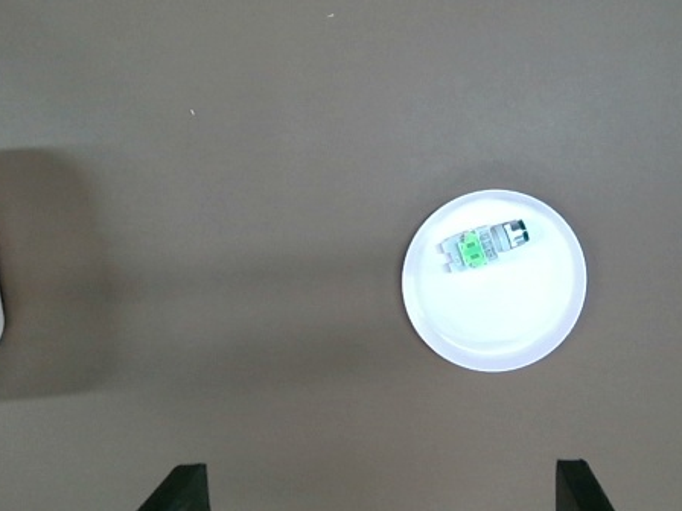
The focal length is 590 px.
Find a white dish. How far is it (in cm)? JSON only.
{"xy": [495, 317], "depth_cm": 60.8}
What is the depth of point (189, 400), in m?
0.623
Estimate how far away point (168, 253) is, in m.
0.605
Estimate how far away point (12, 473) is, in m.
0.631
